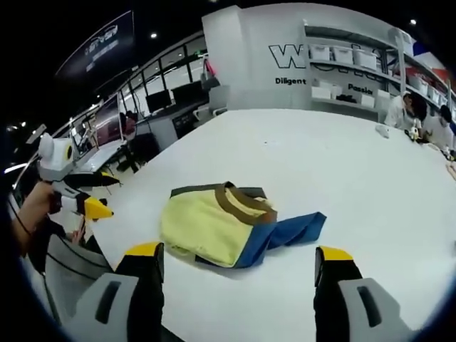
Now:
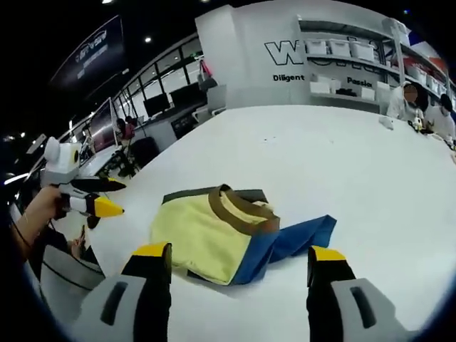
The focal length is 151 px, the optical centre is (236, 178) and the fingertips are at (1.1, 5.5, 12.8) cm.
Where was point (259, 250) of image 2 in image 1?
[259, 238]
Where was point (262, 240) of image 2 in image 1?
[262, 230]
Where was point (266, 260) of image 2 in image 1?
[265, 247]
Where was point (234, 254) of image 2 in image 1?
[238, 241]
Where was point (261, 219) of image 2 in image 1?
[261, 212]
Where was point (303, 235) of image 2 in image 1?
[297, 227]
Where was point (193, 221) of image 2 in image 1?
[201, 213]
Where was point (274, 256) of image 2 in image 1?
[271, 243]
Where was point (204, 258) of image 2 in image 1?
[212, 245]
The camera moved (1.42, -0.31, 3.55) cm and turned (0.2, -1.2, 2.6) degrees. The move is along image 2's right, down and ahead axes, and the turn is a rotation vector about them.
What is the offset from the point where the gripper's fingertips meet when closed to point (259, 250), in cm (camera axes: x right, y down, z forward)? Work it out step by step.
In image 1: (259, 238)
Lens distortion: too large to triangulate
Depth by eye ≈ 17.2 cm
Right of the camera ≈ 2.9 cm
Down from the camera ≈ 9.0 cm
From the fingertips = (right, down, depth) − fingertips = (2.9, 9.0, 17.2) − (1.1, 5.5, 12.8) = (1.8, 3.5, 4.4) cm
Between the fingers? no
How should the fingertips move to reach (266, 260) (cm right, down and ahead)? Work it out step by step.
In image 1: (265, 247)
Lens distortion: too large to triangulate
Depth by eye ≈ 17.0 cm
Right of the camera ≈ 3.9 cm
Down from the camera ≈ 10.5 cm
From the fingertips = (right, down, depth) − fingertips = (3.9, 10.5, 17.0) − (1.1, 5.5, 12.8) = (2.8, 5.0, 4.2) cm
Between the fingers? no
